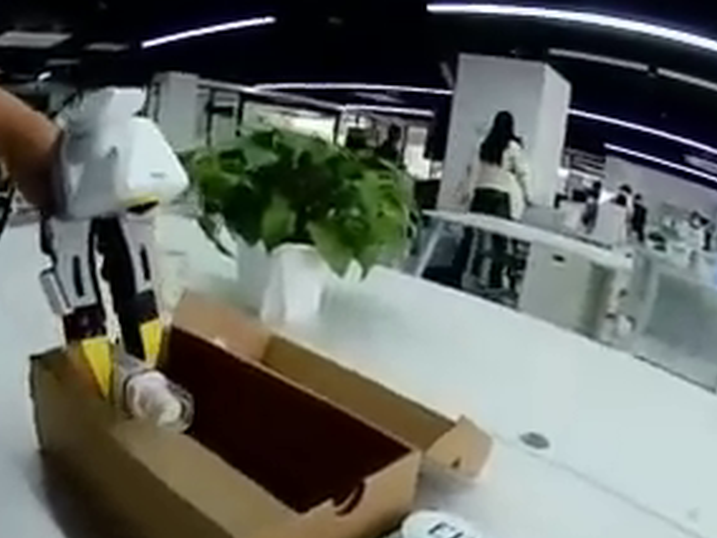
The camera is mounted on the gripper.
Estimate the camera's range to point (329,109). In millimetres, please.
6036
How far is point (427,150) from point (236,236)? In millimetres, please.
5800
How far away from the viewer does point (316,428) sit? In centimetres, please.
38.6
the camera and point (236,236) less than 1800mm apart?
Yes.
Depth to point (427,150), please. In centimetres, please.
634.9
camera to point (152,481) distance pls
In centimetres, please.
26.5
